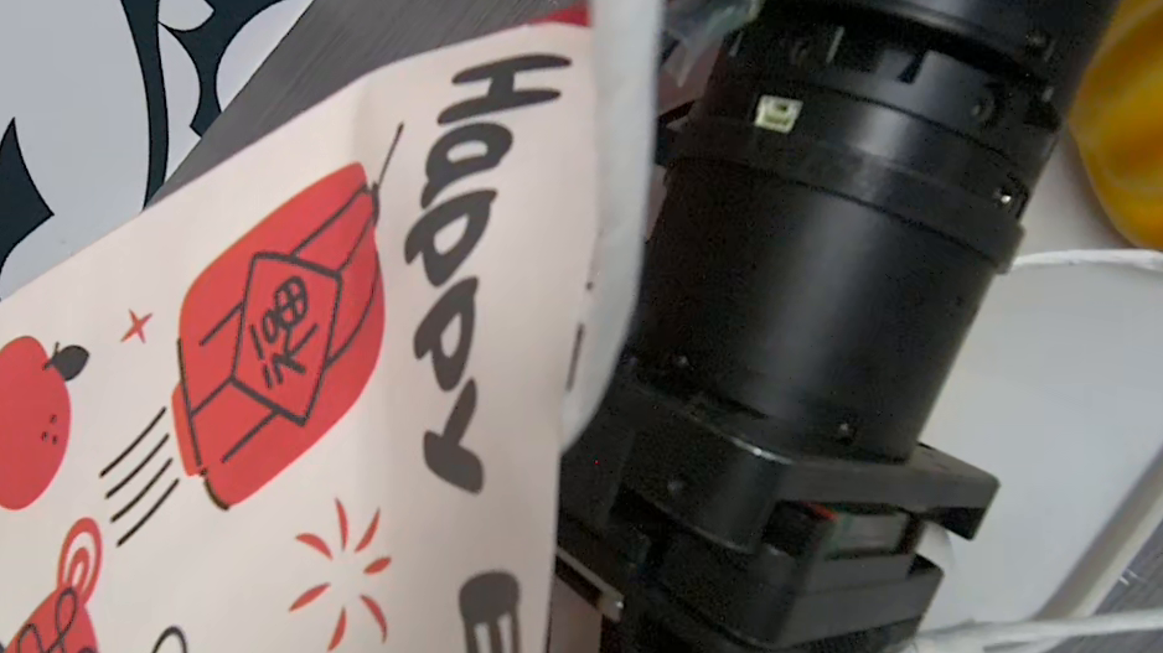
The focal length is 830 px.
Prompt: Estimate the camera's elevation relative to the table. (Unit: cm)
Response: 26.1 cm

